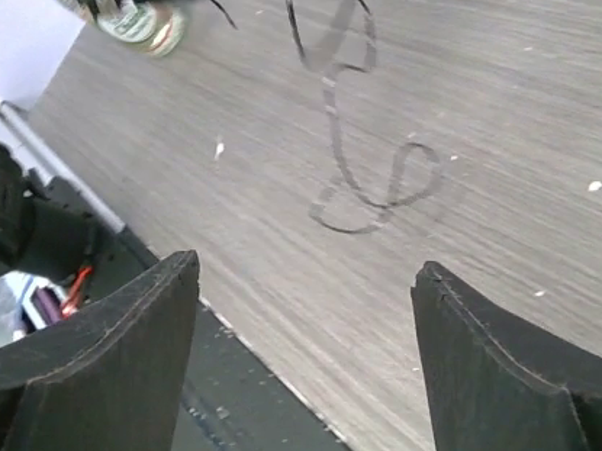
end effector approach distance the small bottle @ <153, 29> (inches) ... 14.4
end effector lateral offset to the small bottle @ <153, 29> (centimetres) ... left 14.4
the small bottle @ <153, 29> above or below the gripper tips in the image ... above
